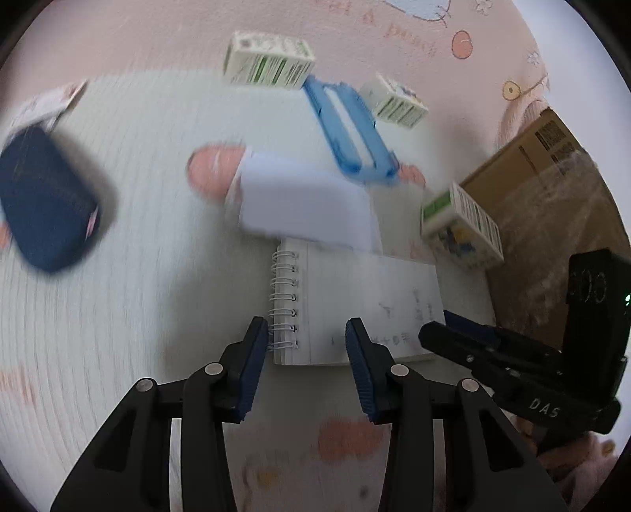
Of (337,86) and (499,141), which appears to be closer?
(337,86)

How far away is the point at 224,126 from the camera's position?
0.509ft

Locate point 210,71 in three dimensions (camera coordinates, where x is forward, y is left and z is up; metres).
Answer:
(0.171, 0.102, 0.191)

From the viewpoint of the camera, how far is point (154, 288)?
0.336 feet

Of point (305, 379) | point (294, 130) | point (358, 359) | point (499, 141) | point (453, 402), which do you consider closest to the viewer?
point (453, 402)

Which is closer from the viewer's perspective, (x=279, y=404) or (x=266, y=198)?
(x=279, y=404)

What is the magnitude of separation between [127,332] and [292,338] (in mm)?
84

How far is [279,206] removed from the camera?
149 millimetres

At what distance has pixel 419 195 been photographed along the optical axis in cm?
22.2

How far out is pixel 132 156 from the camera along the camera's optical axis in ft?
0.384

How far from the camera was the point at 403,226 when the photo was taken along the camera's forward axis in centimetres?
19.3

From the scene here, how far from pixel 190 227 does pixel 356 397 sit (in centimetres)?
13.5

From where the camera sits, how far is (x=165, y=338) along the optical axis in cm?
9.7

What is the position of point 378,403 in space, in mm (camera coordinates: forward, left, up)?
(66, -21, -45)

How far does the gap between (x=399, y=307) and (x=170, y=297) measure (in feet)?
0.444

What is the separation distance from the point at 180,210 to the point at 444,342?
0.583 ft

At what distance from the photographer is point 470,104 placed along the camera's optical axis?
1.026 feet

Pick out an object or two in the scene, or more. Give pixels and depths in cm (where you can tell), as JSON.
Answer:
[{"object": "blue frame-like case", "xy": [347, 126], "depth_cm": 21.3}, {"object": "dark navy pouch", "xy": [47, 201]}, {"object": "pale lilac booklet", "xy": [308, 201], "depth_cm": 16.0}, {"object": "cardboard box", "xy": [552, 177]}, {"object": "spiral notebook", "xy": [355, 311]}, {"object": "small card", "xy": [43, 106]}]
